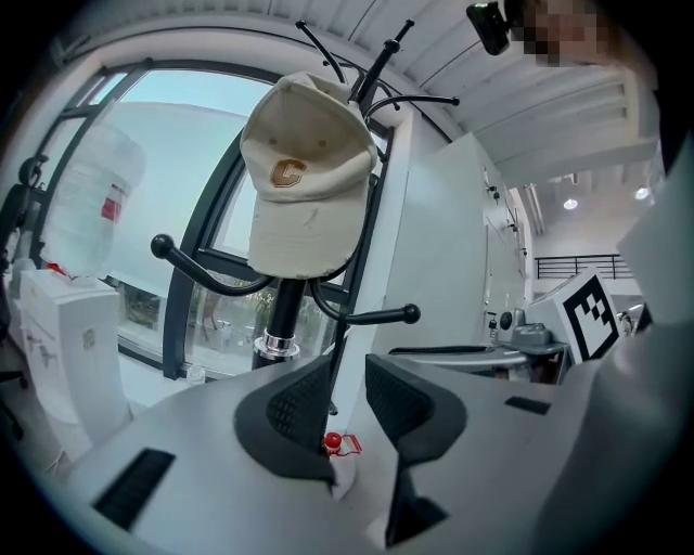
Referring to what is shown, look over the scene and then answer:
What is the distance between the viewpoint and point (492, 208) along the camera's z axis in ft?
1.50

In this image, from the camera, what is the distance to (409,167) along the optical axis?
827 mm

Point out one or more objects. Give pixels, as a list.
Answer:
- red bottle cap (333,440)

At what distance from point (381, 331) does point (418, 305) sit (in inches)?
8.78

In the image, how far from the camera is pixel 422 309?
540mm

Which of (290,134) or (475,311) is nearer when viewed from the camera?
(290,134)

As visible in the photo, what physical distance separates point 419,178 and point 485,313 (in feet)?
2.31

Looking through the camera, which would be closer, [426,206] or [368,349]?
[426,206]

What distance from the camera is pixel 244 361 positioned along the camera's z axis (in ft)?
2.59

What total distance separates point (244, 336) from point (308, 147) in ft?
3.15

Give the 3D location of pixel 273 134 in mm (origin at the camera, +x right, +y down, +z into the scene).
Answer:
(-78, -154, 135)

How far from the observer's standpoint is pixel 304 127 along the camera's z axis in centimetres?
12.7

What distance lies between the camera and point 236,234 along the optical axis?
748mm

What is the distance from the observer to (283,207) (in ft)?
0.48

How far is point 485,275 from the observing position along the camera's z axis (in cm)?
39.5

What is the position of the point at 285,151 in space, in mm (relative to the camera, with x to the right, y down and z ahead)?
(-67, -139, 148)

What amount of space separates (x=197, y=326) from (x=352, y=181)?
1018 mm

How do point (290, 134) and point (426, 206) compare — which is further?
point (426, 206)
